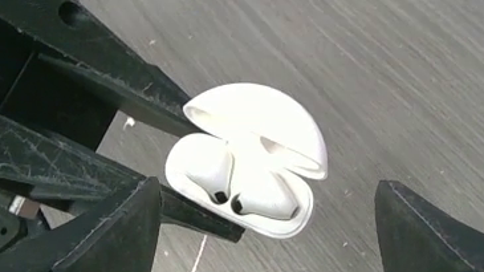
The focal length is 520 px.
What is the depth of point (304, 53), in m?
0.39
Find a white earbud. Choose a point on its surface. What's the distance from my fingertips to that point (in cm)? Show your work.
Where the fingertips would meet: at (266, 190), depth ~ 14.9 cm
White earbud: at (211, 165), depth ~ 15.8 cm
Ahead = object depth - fingertip depth = 15.8 - 14.9 = 0.9 cm
Right of the fingertips ~ -1.7 cm
Down from the fingertips ~ -0.7 cm
Straight-line distance = sqrt(ahead**2 + right**2 + down**2) = sqrt(0.9**2 + (-1.7)**2 + (-0.7)**2) = 2.0 cm
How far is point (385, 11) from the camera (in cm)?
38.7
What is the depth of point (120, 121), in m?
0.42
